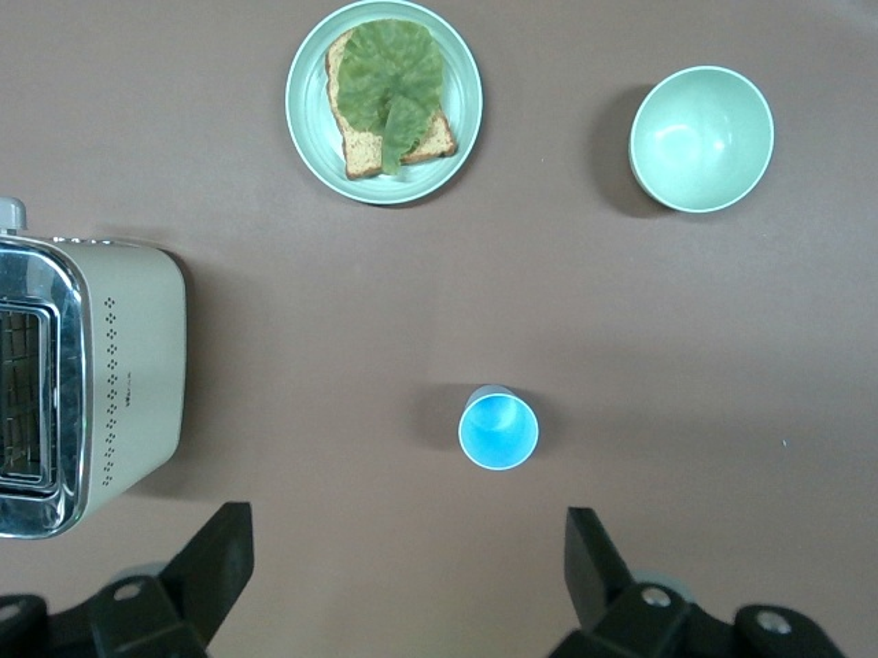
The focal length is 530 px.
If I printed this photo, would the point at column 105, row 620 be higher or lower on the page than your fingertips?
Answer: Lower
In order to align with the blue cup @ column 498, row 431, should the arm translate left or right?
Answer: right
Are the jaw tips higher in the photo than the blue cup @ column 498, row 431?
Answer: No
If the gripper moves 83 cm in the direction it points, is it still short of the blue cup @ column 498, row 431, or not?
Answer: No
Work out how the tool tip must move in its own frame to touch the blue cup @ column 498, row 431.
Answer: 7.1 cm right; 8.1 cm down; 41.8 cm forward
